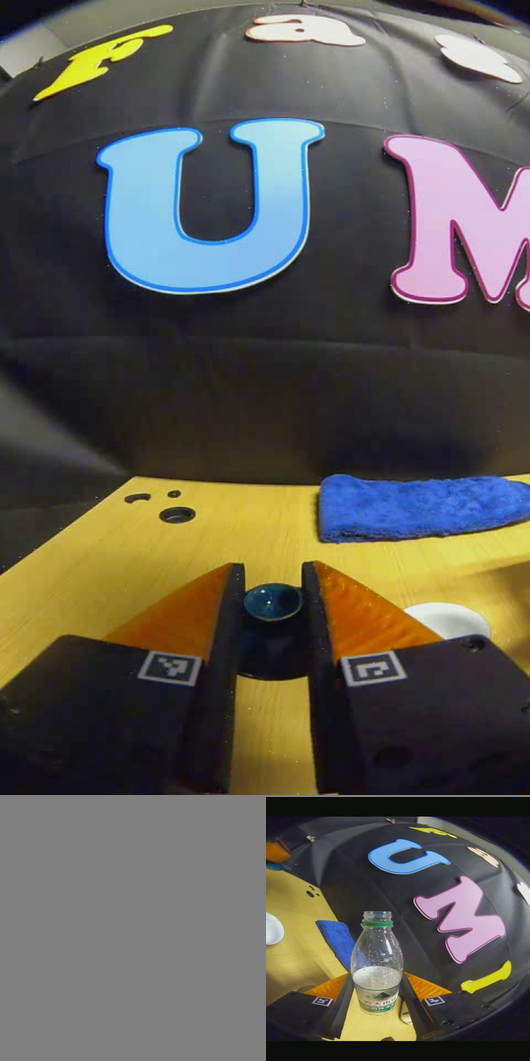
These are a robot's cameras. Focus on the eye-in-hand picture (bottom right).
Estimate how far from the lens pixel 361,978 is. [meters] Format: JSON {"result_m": 0.110}
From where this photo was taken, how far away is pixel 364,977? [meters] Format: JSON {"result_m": 0.109}
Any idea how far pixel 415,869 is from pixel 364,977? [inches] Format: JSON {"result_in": 22.3}
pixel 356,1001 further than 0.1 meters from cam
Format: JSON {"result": true}
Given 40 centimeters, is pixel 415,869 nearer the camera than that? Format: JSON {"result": false}
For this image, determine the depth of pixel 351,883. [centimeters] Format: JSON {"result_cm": 58.4}
